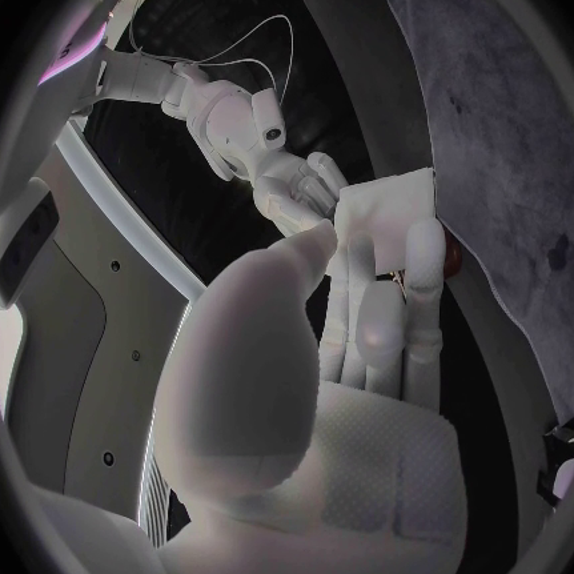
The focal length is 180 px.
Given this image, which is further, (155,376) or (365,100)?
(155,376)

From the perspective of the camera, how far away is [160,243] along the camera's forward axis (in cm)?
138.4

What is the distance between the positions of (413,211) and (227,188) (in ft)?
4.179

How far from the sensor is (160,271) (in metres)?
1.357

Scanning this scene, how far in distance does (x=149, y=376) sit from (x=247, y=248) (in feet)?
3.784

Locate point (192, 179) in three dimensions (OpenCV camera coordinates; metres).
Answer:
(-0.688, -0.621, 1.121)

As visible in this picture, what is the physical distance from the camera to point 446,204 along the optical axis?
0.665ft

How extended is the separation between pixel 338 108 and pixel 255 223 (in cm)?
84.1

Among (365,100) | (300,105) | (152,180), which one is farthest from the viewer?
(152,180)

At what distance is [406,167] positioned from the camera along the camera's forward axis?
308 millimetres

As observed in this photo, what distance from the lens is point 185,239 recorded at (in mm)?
1425

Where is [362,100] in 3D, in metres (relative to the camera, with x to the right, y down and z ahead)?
(0.197, -0.414, 0.364)

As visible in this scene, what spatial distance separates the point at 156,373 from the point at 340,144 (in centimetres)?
186.9

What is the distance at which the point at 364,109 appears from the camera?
15.51 inches

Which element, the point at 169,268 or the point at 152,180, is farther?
the point at 169,268

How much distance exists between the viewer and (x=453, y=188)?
170 mm

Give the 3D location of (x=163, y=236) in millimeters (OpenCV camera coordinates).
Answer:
(-1138, -375, 1417)

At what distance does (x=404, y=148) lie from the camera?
28.2cm

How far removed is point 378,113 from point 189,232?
148.5 centimetres

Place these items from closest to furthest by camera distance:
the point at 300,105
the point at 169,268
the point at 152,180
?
the point at 300,105, the point at 152,180, the point at 169,268

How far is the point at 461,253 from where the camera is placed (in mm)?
204

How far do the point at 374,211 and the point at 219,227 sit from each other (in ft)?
4.594

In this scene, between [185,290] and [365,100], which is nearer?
[365,100]
